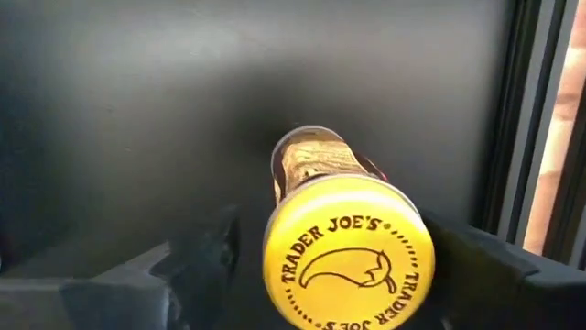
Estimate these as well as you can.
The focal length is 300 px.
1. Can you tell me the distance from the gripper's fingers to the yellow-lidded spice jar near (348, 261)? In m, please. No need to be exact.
It's 0.03 metres.
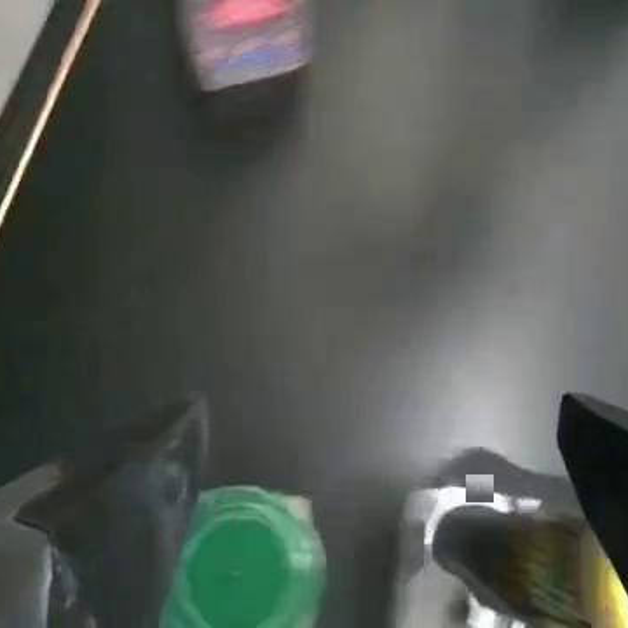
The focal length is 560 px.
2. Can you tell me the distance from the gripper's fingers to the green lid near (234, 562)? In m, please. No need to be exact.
It's 0.07 metres.
